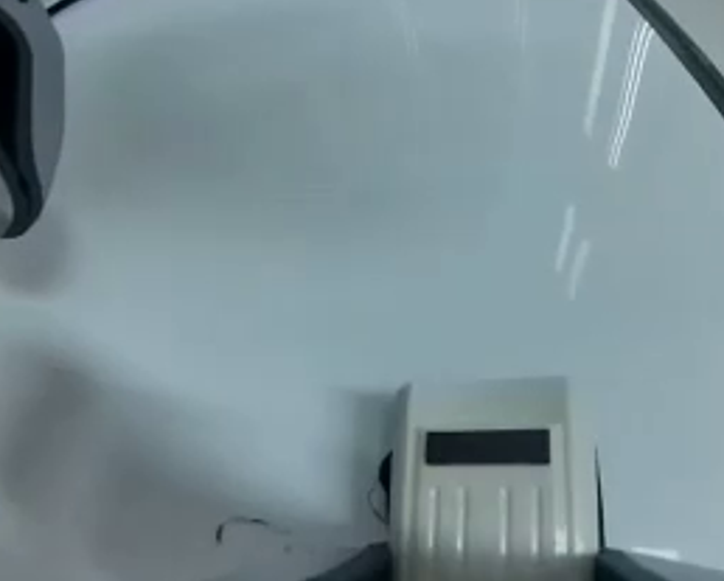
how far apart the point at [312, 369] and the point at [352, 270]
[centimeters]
approx. 4.6 cm
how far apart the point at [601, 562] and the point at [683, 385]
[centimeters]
approx. 8.7 cm
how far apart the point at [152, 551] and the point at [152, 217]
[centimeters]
approx. 17.3 cm
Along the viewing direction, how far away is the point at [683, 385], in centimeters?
approx. 12.3 cm
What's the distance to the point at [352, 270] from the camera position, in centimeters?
approx. 18.8 cm
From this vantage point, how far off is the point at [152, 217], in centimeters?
approx. 24.7 cm
